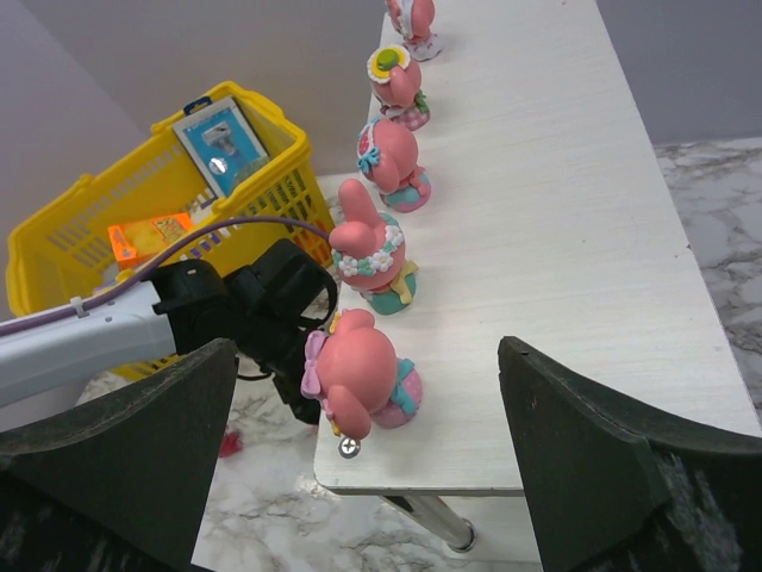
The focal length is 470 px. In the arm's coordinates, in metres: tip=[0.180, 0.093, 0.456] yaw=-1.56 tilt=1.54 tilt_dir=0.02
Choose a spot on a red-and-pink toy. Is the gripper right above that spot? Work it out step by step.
Red-and-pink toy: pixel (355, 374)
Spot straight below the gripper: (440, 451)
Offset right in the picture ≈ -0.023 m
Offset up in the picture ≈ 0.018 m
Picture right, in the arm's axes = (cos(yaw), sin(yaw)) = (cos(-1.56), sin(-1.56)) = (0.011, -1.000)
Picture up, in the arm's axes = (-sin(yaw), cos(yaw)) = (1.000, 0.011)
Move = offset right × picture right + offset up × picture up = -0.023 × (0.011, -1.000) + 0.018 × (1.000, 0.011) = (0.018, 0.023) m
New position = tip + move = (0.180, 0.093) + (0.018, 0.023) = (0.198, 0.116) m
Distance to move = √(0.018² + 0.023²) = 0.029 m
Lined up (within 0.02 m)? 0.029 ≥ 0.02, so no
